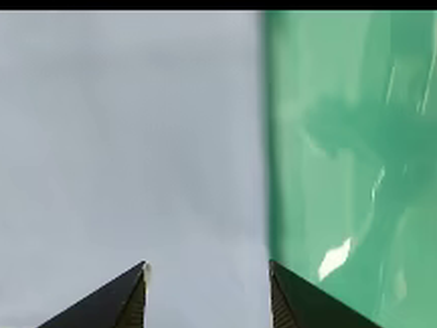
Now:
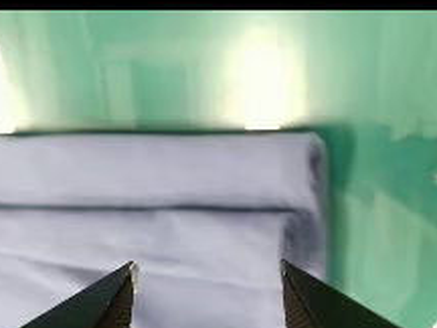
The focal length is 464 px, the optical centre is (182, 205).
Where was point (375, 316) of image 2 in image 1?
on the gripper
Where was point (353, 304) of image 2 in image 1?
on the gripper
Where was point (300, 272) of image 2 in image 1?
on the gripper
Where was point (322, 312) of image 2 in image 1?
on the gripper
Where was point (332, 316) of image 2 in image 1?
on the gripper
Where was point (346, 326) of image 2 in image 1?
on the gripper
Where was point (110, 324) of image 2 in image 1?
on the gripper
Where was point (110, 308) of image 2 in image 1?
on the gripper
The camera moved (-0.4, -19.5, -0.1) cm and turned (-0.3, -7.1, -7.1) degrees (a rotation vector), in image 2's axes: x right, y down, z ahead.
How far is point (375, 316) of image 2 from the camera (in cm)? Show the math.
In image 1: it moves with the camera, so can't triangulate
Depth ≈ 12.5 cm
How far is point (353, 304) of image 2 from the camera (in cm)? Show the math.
In image 1: it moves with the camera, so can't triangulate
Depth ≈ 13.2 cm
